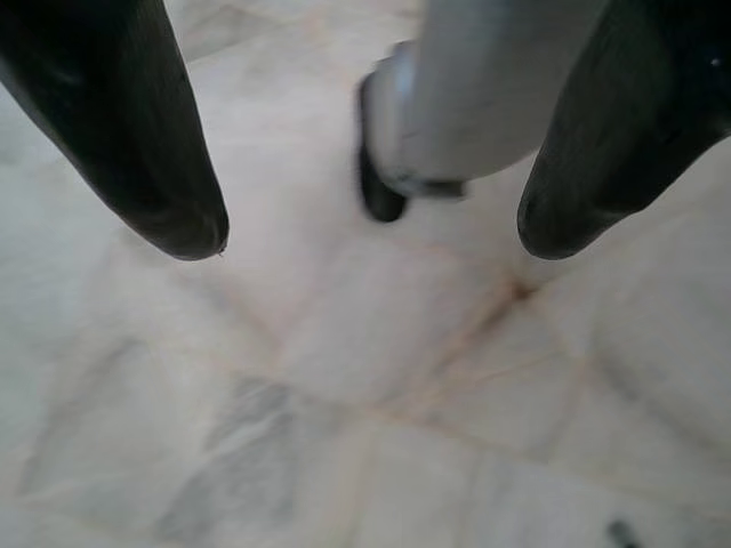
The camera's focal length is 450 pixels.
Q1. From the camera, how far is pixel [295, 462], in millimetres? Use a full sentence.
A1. From where the picture was taken, pixel [295, 462] is about 586 mm away.

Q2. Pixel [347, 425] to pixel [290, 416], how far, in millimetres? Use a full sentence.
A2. The actual distance between pixel [347, 425] and pixel [290, 416] is close to 75 mm.

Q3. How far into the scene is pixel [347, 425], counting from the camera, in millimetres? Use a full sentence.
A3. Measured from the camera, pixel [347, 425] is 591 mm away.

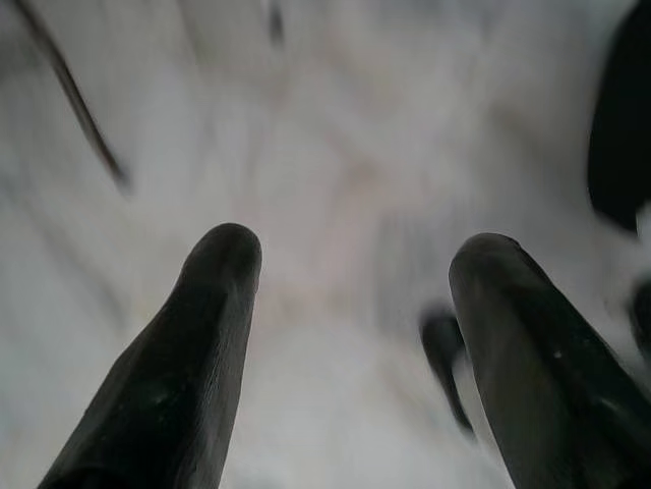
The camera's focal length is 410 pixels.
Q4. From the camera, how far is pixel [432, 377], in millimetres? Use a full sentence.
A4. From where the picture was taken, pixel [432, 377] is about 603 mm away.

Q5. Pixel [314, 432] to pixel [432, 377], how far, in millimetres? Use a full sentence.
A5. The actual distance between pixel [314, 432] and pixel [432, 377] is close to 197 mm.

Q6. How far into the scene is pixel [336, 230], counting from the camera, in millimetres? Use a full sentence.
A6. Measured from the camera, pixel [336, 230] is 640 mm away.

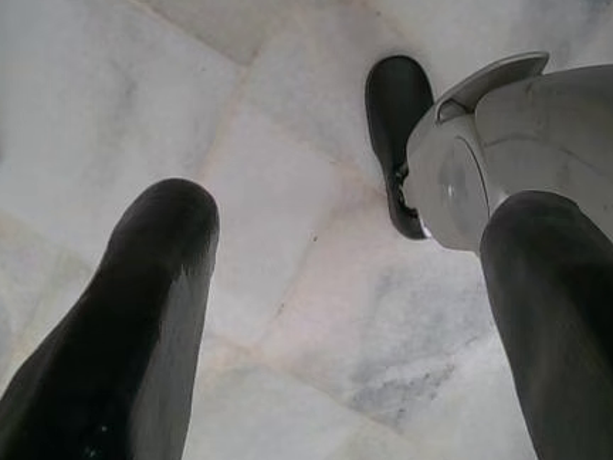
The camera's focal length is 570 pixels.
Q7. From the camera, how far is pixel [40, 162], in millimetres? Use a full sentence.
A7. From where the picture was taken, pixel [40, 162] is about 612 mm away.

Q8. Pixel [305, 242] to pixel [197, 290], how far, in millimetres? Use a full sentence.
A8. The actual distance between pixel [305, 242] and pixel [197, 290] is close to 529 mm.

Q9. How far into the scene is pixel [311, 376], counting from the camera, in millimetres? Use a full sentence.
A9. Measured from the camera, pixel [311, 376] is 669 mm away.

